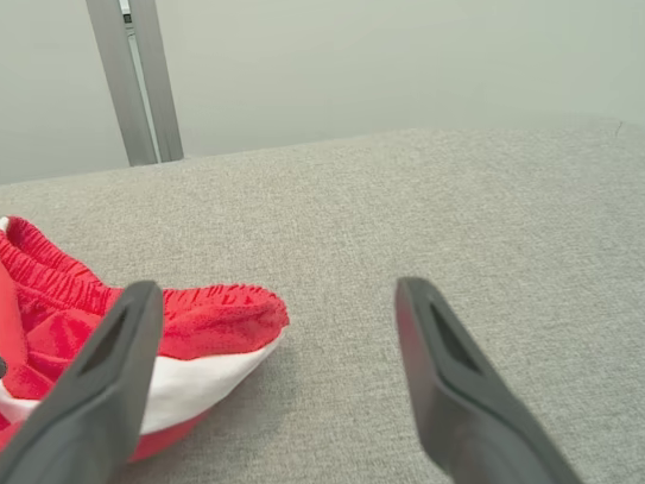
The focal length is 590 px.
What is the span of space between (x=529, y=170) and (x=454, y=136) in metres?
0.083

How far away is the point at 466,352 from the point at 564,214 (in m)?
0.295

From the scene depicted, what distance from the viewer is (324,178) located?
1.356 ft

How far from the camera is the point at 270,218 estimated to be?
36.6 cm

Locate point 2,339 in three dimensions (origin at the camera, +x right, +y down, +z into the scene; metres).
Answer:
(-0.121, 0.037, 0.211)

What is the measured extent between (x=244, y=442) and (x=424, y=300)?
149mm

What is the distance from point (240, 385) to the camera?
0.246m

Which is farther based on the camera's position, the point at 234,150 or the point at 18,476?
the point at 234,150

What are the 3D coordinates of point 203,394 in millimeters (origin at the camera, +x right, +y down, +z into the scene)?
(-40, 51, 194)

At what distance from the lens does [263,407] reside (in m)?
0.238

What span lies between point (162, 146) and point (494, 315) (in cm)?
57.9

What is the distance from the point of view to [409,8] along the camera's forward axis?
0.715 m

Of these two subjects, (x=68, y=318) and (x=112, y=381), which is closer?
(x=112, y=381)

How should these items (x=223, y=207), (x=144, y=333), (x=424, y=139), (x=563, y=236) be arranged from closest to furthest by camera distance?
(x=144, y=333) → (x=563, y=236) → (x=223, y=207) → (x=424, y=139)

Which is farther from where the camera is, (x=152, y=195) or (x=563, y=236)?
(x=152, y=195)

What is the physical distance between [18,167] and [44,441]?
760mm

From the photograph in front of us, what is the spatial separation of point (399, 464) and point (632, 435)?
0.088 meters

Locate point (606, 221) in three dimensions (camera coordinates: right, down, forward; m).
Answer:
(0.160, -0.011, 0.352)

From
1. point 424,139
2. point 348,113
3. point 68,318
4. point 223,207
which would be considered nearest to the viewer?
point 68,318

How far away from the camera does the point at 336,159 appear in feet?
1.472

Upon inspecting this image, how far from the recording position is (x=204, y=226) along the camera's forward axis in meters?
0.357

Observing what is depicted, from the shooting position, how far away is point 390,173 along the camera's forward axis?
1.374 ft

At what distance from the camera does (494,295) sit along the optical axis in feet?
0.971
